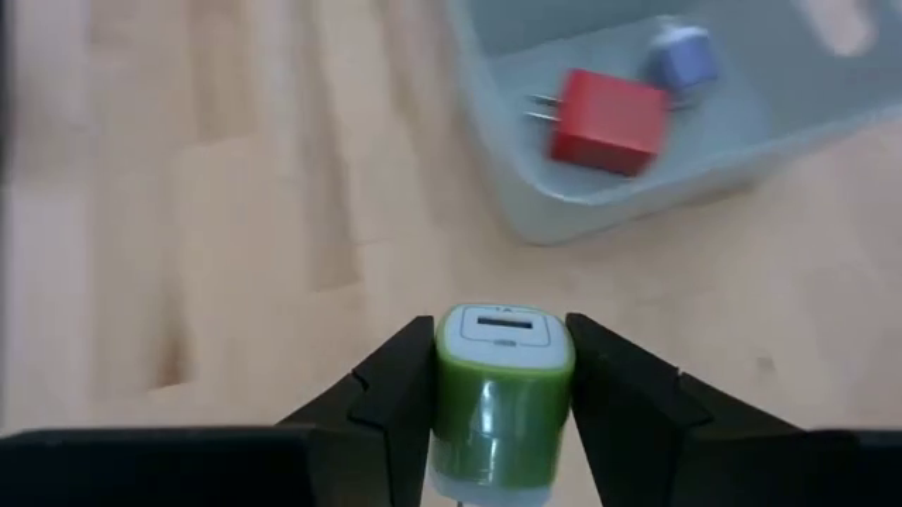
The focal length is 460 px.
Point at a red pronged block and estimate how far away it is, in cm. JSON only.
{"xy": [606, 121], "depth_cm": 23.6}
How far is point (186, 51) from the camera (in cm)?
26.6
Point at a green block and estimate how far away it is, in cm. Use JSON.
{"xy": [503, 380], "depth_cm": 8.2}
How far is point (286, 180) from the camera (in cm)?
24.9
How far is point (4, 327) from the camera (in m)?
0.224
